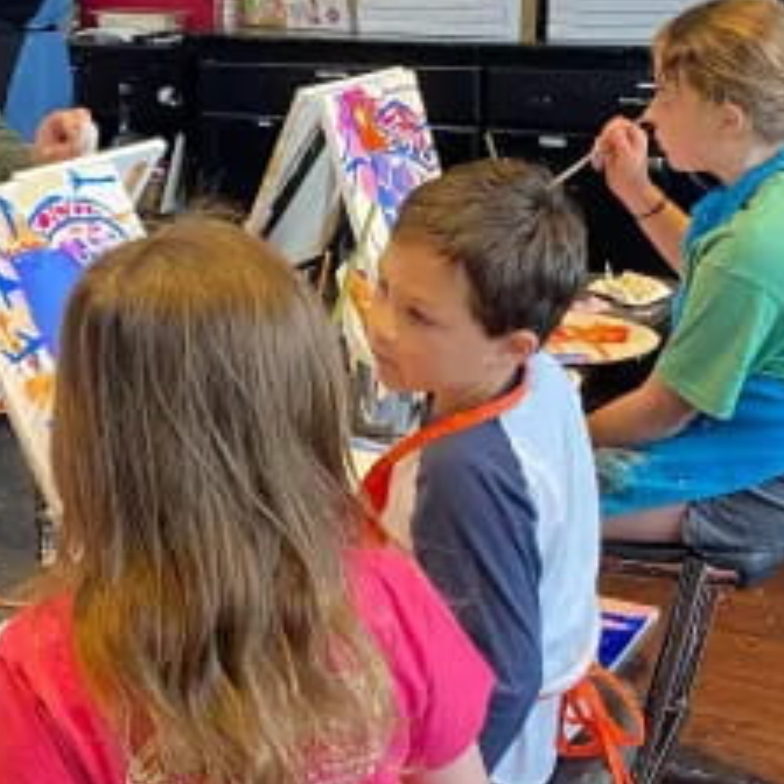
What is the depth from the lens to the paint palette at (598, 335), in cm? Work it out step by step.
Edge pixels: (550, 340), (660, 340)
Real span across the line of sight ≈ 14.8 cm
Apparent span = 660 − 550 = 110 px
Focal length ≈ 1630 px
Depth = focal length × real span / apparent span = 1630 × 14.8 / 110 = 219.3 cm
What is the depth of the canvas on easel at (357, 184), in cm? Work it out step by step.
Edge pixels: (342, 79), (342, 277)
Real span across the line of sight ≈ 24.5 cm
Apparent span = 277 − 79 = 198 px
Depth = focal length × real span / apparent span = 1630 × 24.5 / 198 = 201.7 cm
